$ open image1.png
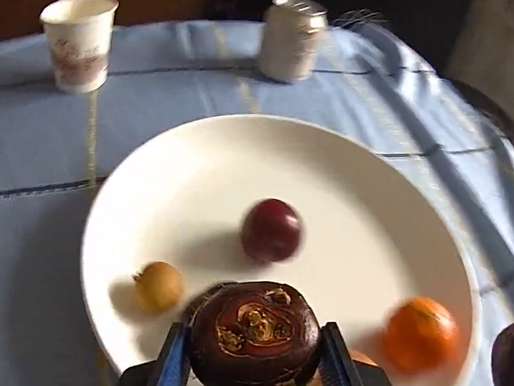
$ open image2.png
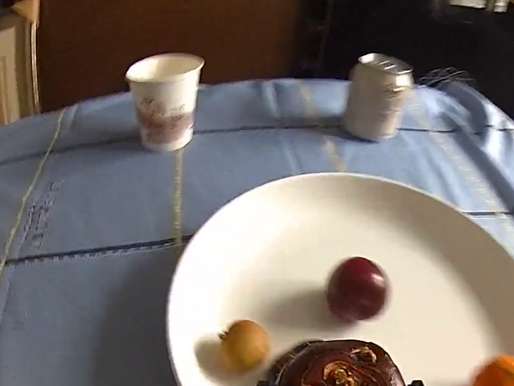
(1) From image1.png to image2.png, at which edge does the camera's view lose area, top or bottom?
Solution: bottom
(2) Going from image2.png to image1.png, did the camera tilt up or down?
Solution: down
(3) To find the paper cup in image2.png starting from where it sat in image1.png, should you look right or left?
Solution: right
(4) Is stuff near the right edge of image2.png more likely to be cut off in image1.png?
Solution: no
